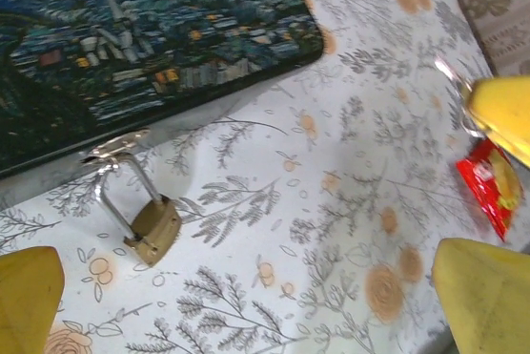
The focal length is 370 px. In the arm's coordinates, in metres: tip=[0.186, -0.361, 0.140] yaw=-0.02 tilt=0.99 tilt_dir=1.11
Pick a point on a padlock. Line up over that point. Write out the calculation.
Padlock: at (153, 230)
Spot straight below the gripper: (118, 275)
Error right in the image ~ 0.008 m
Error up in the image ~ 0.019 m
Image right, in the arm's axes = (cos(yaw), sin(yaw)) = (cos(-0.02), sin(-0.02)) = (1.000, -0.020)
Image up, in the arm's axes = (-sin(yaw), cos(yaw)) = (0.020, 1.000)
Move = error right * image right + error up * image up = 0.008 * (1.000, -0.020) + 0.019 * (0.020, 1.000) = (0.008, 0.019) m
Target = tip + move = (0.186, -0.361) + (0.008, 0.019) = (0.194, -0.342) m
Distance to move = sqrt(0.008**2 + 0.019**2) = 0.021 m
Lined up before moving (within 0.02 m)? 0.021 >= 0.02, so no
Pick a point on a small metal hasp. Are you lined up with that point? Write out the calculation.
Small metal hasp: at (115, 147)
Spot straight below the gripper: (118, 275)
Error right in the image ~ -0.026 m
Error up in the image ~ 0.039 m
Image right, in the arm's axes = (cos(yaw), sin(yaw)) = (cos(-0.02), sin(-0.02)) = (1.000, -0.020)
Image up, in the arm's axes = (-sin(yaw), cos(yaw)) = (0.020, 1.000)
Move = error right * image right + error up * image up = -0.026 * (1.000, -0.020) + 0.039 * (0.020, 1.000) = (-0.025, 0.040) m
Target = tip + move = (0.186, -0.361) + (-0.025, 0.040) = (0.161, -0.321) m
Distance to move = sqrt((-0.025)**2 + 0.040**2) = 0.047 m
Lined up (within 0.02 m)? 0.047 >= 0.02, so no
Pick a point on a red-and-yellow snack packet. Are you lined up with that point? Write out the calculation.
Red-and-yellow snack packet: at (492, 187)
Spot straight below the gripper: (118, 275)
Error right in the image ~ 0.344 m
Error up in the image ~ 0.078 m
Image right, in the arm's axes = (cos(yaw), sin(yaw)) = (cos(-0.02), sin(-0.02)) = (1.000, -0.020)
Image up, in the arm's axes = (-sin(yaw), cos(yaw)) = (0.020, 1.000)
Move = error right * image right + error up * image up = 0.344 * (1.000, -0.020) + 0.078 * (0.020, 1.000) = (0.346, 0.071) m
Target = tip + move = (0.186, -0.361) + (0.346, 0.071) = (0.532, -0.290) m
Distance to move = sqrt(0.346**2 + 0.071**2) = 0.353 m
Lined up (within 0.02 m)? 0.353 >= 0.02, so no
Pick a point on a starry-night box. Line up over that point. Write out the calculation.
Starry-night box: at (103, 21)
Spot straight below the gripper: (118, 275)
Error right in the image ~ -0.039 m
Error up in the image ~ 0.082 m
Image right, in the arm's axes = (cos(yaw), sin(yaw)) = (cos(-0.02), sin(-0.02)) = (1.000, -0.020)
Image up, in the arm's axes = (-sin(yaw), cos(yaw)) = (0.020, 1.000)
Move = error right * image right + error up * image up = -0.039 * (1.000, -0.020) + 0.082 * (0.020, 1.000) = (-0.037, 0.083) m
Target = tip + move = (0.186, -0.361) + (-0.037, 0.083) = (0.149, -0.278) m
Distance to move = sqrt((-0.037)**2 + 0.083**2) = 0.091 m
Lined up before moving (within 0.02 m)? 0.091 >= 0.02, so no
